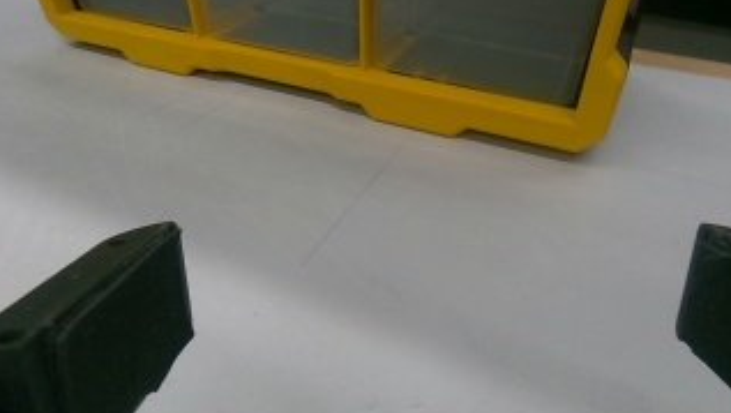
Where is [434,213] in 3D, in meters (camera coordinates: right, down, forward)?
(0.032, 0.003, 0.227)

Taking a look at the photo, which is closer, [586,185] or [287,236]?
[287,236]

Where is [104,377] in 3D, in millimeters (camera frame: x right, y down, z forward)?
(-33, 22, 64)

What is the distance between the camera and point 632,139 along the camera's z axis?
27.4 centimetres

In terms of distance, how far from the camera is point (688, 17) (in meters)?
1.309

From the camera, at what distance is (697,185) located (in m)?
0.238

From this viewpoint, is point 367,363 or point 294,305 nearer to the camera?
point 367,363

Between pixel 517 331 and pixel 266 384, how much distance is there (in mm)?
88

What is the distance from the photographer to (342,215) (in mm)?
227

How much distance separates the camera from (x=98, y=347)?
0.063m

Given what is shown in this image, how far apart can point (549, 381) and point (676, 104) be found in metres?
0.236

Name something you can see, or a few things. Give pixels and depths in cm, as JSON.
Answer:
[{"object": "organizer", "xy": [365, 35], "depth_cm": 27.8}]

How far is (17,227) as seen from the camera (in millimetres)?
228

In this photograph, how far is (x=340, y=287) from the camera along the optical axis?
0.194m

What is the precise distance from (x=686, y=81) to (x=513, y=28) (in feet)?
0.572

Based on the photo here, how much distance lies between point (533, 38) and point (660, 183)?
0.095 metres

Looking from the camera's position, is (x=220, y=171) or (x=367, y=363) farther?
(x=220, y=171)

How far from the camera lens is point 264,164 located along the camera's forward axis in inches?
10.30
